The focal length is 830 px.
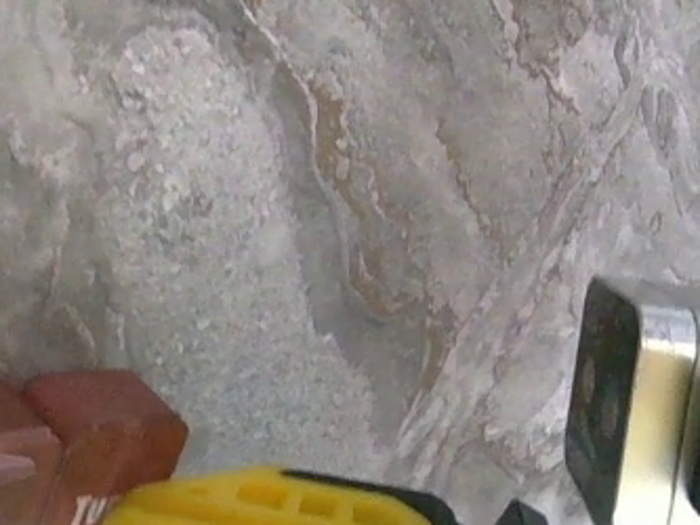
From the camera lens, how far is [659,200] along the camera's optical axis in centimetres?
39.9

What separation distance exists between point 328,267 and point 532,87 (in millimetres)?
107

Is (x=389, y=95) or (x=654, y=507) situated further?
(x=389, y=95)

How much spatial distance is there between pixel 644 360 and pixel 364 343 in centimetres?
12.1

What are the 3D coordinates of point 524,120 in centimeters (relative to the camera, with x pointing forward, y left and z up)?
(28.4, -6.0, 4.9)

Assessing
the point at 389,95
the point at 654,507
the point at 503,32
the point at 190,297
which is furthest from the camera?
the point at 503,32

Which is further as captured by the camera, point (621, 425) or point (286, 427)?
point (286, 427)

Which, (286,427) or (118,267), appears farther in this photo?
(286,427)

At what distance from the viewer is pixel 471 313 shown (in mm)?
292

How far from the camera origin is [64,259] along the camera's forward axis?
6.46 inches

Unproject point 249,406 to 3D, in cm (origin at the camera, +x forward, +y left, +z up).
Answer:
(21.8, 2.7, -3.8)

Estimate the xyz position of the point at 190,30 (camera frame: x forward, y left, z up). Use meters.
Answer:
(0.171, 0.034, 0.049)

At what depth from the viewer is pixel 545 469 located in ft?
1.251

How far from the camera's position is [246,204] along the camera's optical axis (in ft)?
0.646

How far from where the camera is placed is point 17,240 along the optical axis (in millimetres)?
155

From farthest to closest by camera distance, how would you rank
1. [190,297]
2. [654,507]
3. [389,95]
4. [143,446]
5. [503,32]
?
[503,32] → [389,95] → [190,297] → [143,446] → [654,507]

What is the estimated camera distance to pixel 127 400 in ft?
0.535

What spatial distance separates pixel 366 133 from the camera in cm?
22.3

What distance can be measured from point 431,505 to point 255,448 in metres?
0.061

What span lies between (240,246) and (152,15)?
0.060 meters

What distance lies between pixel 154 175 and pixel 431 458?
0.168m

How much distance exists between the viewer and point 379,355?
25.7 centimetres
